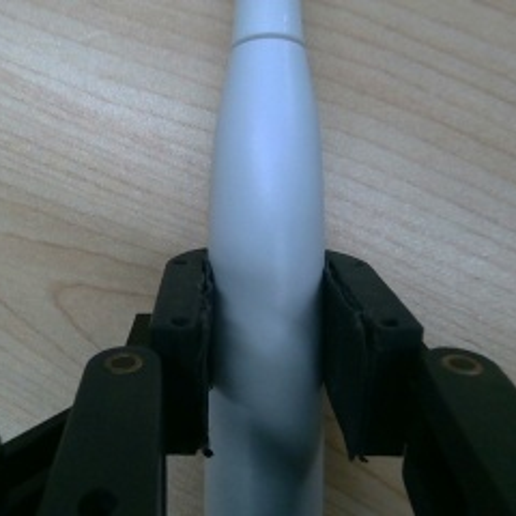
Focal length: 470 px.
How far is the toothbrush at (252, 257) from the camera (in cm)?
8.7
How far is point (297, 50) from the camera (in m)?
0.086
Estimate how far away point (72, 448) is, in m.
0.053
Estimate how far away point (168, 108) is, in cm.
11.5
